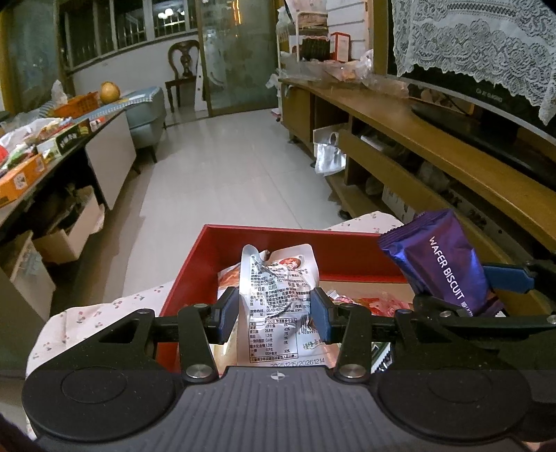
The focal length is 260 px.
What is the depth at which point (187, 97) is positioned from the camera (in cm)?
274.1

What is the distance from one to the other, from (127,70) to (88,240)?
3133 mm

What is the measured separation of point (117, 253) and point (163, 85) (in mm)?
2908

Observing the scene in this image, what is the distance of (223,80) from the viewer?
2.12 meters

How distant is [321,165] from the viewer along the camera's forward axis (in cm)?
86.0

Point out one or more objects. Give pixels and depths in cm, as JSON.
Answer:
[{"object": "white snack pouch", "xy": [275, 299], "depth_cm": 15.4}, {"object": "red tray", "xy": [264, 240], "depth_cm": 28.9}]

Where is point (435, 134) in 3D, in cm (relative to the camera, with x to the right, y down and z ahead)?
(31.8, -20.4, 42.6)

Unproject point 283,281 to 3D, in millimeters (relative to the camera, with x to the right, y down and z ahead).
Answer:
(4, 29, 160)

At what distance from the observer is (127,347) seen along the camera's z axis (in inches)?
2.50

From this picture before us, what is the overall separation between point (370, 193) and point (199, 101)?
7.712ft

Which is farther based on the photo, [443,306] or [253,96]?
[253,96]

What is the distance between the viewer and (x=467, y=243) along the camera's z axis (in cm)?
15.9

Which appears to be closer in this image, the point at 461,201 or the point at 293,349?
the point at 293,349

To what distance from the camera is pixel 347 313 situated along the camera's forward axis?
0.346 feet

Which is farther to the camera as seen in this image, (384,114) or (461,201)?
(384,114)

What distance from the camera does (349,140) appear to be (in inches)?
25.34

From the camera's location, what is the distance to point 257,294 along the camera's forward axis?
0.512ft

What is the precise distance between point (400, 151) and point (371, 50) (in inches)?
19.33
